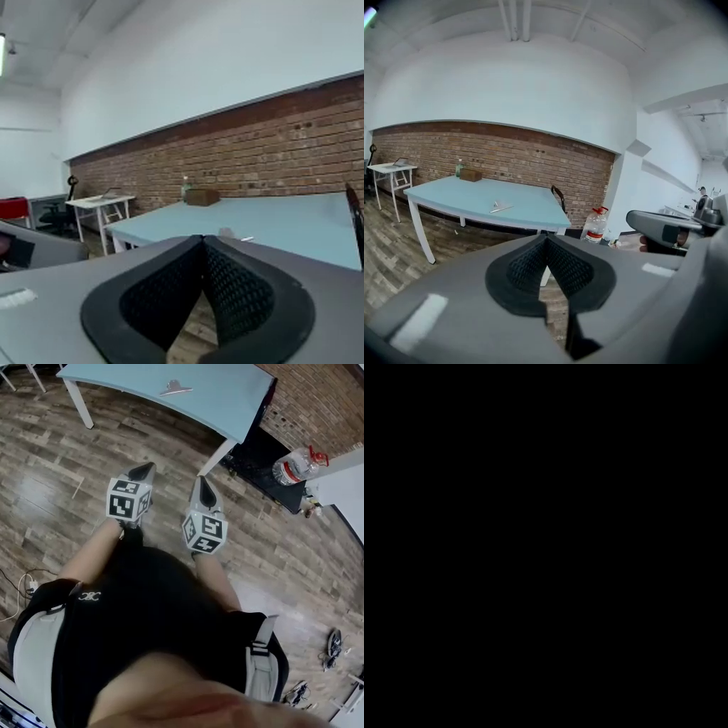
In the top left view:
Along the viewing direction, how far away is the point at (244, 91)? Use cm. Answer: 108
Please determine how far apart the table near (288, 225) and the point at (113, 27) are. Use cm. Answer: 309
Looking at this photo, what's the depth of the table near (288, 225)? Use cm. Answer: 71
